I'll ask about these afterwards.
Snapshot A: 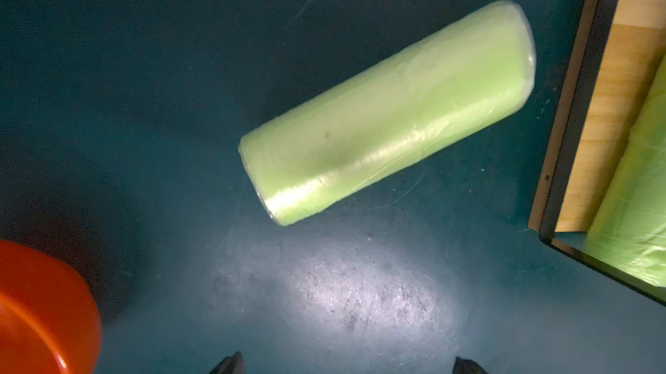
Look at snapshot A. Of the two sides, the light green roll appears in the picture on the right.
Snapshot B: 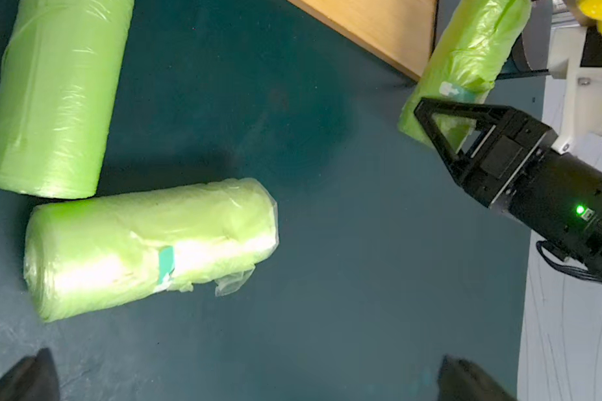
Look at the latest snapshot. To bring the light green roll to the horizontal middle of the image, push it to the right.
